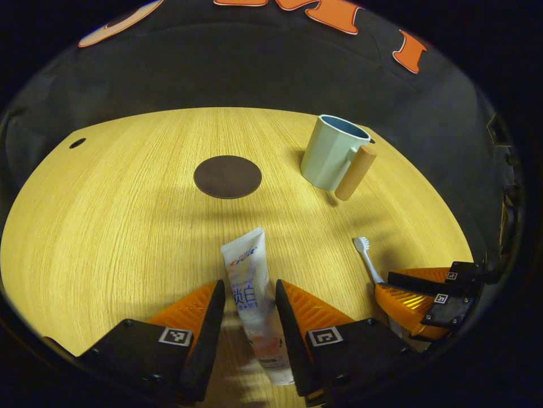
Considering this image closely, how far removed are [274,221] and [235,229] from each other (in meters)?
0.048

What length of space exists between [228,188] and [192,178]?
56mm

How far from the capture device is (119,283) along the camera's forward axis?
117 mm

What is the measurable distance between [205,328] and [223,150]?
290 mm

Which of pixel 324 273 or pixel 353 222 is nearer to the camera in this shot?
pixel 324 273

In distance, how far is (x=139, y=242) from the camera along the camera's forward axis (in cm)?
15.3

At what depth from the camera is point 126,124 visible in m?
0.314

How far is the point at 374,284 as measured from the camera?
0.585 feet

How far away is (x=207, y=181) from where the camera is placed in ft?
0.759

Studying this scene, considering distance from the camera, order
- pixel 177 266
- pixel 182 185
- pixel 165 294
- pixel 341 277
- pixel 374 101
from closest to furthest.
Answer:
1. pixel 165 294
2. pixel 177 266
3. pixel 341 277
4. pixel 182 185
5. pixel 374 101

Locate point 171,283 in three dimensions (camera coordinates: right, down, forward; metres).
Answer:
(-0.092, 0.085, 0.136)

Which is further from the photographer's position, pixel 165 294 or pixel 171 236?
pixel 171 236

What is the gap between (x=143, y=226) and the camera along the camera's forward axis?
166 millimetres

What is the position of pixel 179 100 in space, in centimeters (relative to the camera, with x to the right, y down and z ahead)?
(-25.5, -34.7, 39.5)

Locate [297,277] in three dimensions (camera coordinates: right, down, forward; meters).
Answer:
(0.029, 0.084, 0.170)

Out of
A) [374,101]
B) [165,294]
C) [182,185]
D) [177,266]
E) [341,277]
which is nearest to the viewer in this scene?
[165,294]

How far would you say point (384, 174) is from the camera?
37.0 cm

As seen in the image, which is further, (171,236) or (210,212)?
(210,212)

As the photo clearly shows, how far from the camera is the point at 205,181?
230 millimetres

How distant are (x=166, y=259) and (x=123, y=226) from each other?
0.250 ft

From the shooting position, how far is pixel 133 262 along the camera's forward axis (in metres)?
0.137

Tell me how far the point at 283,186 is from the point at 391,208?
0.216 metres

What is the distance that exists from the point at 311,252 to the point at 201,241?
121mm
